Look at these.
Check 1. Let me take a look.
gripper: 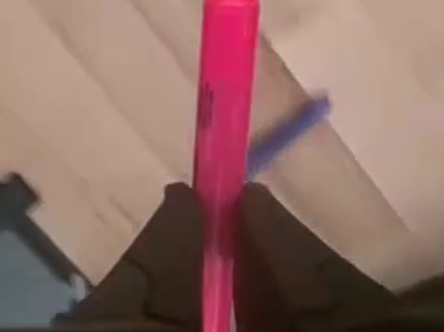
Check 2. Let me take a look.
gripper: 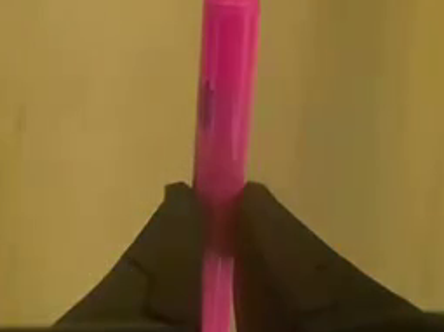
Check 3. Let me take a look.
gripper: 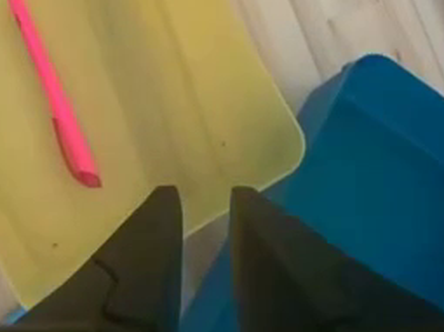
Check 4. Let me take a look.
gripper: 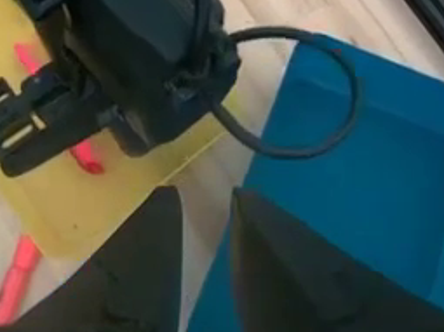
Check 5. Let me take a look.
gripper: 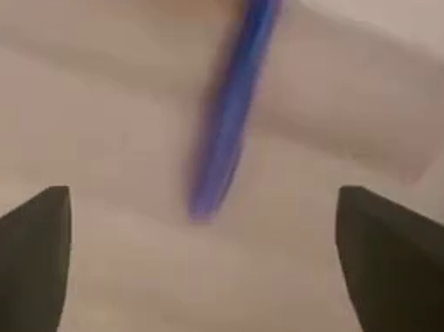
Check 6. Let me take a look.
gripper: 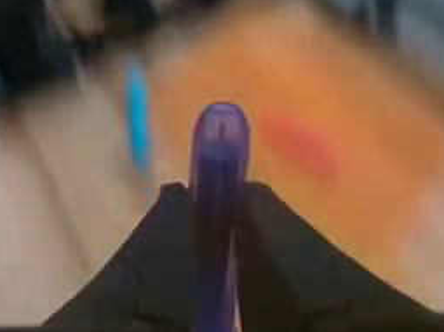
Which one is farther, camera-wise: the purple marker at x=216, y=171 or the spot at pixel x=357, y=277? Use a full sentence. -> As for the purple marker at x=216, y=171 and the spot at pixel x=357, y=277, the farther away is the purple marker at x=216, y=171.
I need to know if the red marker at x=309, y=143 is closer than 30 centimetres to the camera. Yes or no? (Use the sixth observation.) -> no
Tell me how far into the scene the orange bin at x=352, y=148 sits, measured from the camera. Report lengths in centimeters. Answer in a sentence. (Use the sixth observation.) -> The camera's distance to the orange bin at x=352, y=148 comes out to 57.8 centimetres.
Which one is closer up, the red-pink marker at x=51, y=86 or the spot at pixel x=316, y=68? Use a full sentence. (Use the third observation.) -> Comparing the red-pink marker at x=51, y=86 and the spot at pixel x=316, y=68, the smaller distance from the camera belongs to the red-pink marker at x=51, y=86.
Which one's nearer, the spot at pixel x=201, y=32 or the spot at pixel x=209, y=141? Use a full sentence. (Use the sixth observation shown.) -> The nearer to the camera, of the spot at pixel x=201, y=32 and the spot at pixel x=209, y=141, is the spot at pixel x=209, y=141.
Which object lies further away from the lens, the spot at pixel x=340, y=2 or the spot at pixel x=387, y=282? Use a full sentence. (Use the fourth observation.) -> Of the spot at pixel x=340, y=2 and the spot at pixel x=387, y=282, the one sitting further away is the spot at pixel x=340, y=2.
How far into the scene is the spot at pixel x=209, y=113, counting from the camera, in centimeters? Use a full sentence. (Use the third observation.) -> Along the camera's viewing axis, the spot at pixel x=209, y=113 is 39.4 centimetres out.
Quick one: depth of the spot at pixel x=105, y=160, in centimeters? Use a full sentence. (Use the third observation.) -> The spot at pixel x=105, y=160 has a depth from the camera of 37.2 centimetres.
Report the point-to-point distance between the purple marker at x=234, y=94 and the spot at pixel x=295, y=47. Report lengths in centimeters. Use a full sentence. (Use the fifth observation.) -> Between the purple marker at x=234, y=94 and the spot at pixel x=295, y=47, the distance is 2.5 centimetres.
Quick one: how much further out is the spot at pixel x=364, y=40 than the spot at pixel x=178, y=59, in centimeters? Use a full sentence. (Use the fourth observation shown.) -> The depth of the spot at pixel x=364, y=40 exceeds that of the spot at pixel x=178, y=59 by 29.1 centimetres.
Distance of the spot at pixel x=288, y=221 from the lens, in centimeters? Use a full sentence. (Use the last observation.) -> The picture puts the spot at pixel x=288, y=221 at a depth of 9.0 centimetres.
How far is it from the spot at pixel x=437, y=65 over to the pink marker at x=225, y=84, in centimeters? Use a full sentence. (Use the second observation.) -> A straight line from the spot at pixel x=437, y=65 to the pink marker at x=225, y=84 would be 12.2 centimetres long.
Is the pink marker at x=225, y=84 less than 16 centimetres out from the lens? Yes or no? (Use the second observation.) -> yes
